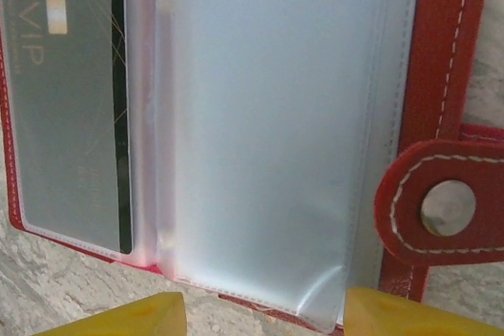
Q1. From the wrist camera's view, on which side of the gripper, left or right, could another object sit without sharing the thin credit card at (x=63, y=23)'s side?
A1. right

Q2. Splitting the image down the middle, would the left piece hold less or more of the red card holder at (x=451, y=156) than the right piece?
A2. less

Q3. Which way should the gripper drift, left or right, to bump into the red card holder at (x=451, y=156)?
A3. right

